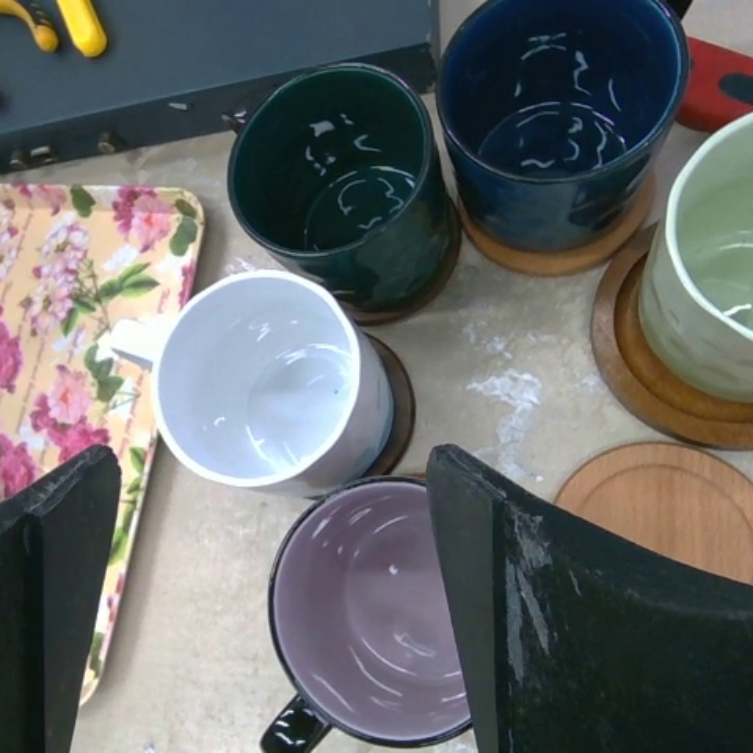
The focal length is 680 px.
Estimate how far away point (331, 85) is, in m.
0.294
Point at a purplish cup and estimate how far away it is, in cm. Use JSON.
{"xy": [371, 612], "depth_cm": 31.5}
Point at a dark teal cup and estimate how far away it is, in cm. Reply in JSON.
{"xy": [339, 165], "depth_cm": 33.6}
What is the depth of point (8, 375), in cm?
42.9
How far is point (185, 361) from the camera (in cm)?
29.6
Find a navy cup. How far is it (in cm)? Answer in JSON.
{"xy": [559, 110], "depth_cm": 31.4}
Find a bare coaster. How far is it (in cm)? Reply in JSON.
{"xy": [672, 515], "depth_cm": 28.6}
